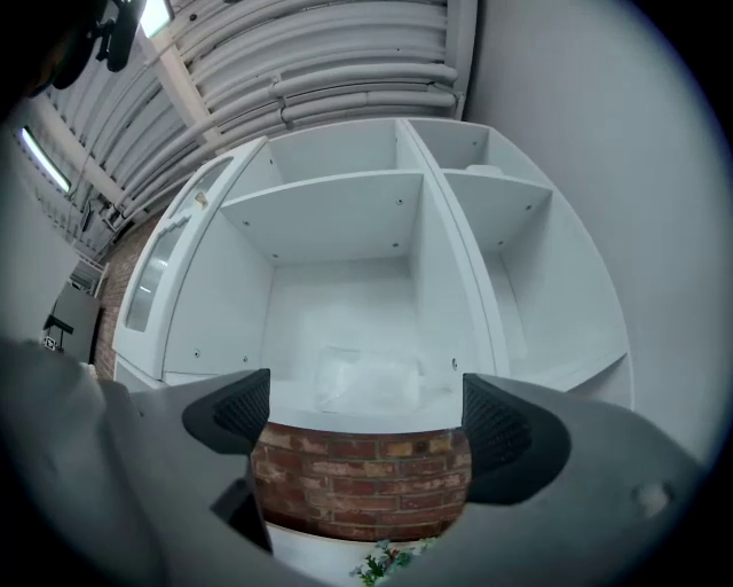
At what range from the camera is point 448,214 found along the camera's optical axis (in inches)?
7.68

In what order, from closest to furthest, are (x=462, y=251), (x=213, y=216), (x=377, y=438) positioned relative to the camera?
(x=462, y=251) → (x=213, y=216) → (x=377, y=438)

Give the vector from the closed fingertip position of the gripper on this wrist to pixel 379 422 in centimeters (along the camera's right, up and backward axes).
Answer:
(1.9, -5.2, -1.1)

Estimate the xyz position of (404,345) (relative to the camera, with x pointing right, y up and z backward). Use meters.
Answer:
(0.087, -0.119, -0.358)

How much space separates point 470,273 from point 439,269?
0.207 feet

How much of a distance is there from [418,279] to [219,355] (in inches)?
16.36

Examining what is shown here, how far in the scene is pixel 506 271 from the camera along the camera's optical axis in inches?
15.68

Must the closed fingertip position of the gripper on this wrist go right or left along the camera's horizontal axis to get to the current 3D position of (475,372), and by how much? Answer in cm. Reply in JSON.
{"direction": "right", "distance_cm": 11.0}

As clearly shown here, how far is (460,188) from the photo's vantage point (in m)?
0.248

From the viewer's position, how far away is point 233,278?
311mm

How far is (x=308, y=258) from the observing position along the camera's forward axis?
442 mm

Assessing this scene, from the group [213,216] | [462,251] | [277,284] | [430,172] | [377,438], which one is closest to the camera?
[462,251]

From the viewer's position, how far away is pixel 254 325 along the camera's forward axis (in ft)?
1.220

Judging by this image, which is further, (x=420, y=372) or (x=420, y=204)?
(x=420, y=372)

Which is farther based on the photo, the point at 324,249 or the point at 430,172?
the point at 324,249

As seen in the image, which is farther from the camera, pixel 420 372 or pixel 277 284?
pixel 277 284

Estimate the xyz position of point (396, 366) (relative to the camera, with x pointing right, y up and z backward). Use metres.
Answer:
(0.068, -0.159, -0.343)

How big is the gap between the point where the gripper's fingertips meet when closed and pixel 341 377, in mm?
281

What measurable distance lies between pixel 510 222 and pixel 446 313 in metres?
0.301

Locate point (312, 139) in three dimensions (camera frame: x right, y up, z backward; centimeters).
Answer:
(-15.1, 43.5, -39.4)

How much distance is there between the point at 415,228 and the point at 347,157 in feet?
1.122

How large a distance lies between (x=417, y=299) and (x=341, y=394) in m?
0.261

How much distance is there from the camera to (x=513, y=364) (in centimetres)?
31.4

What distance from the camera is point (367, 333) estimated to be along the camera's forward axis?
38.0 centimetres

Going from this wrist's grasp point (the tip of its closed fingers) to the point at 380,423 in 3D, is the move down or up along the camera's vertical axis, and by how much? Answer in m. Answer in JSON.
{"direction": "down", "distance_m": 0.052}

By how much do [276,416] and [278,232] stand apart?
341mm

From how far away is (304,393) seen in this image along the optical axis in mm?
343
